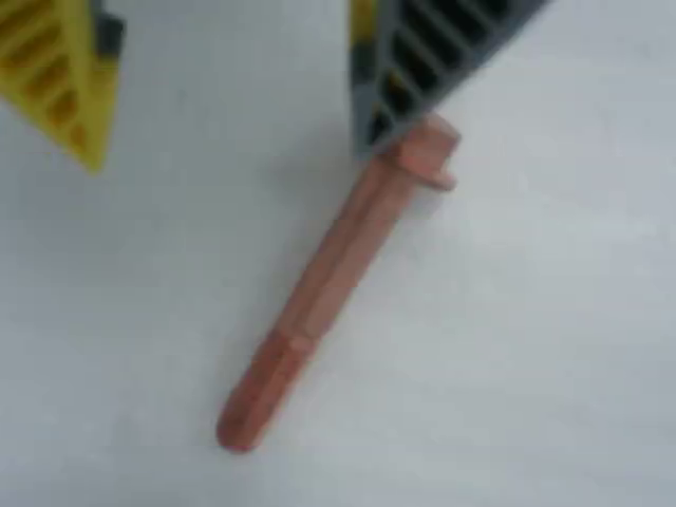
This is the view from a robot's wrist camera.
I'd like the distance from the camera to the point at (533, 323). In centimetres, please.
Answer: 19.4 cm.
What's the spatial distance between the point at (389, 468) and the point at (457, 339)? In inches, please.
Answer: 2.2 in.
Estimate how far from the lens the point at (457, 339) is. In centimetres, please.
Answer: 19.2 cm.
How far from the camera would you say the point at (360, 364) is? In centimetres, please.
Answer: 18.9 cm.
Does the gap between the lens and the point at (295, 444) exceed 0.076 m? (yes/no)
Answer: Yes.
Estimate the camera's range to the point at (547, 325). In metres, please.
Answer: 0.194 m.
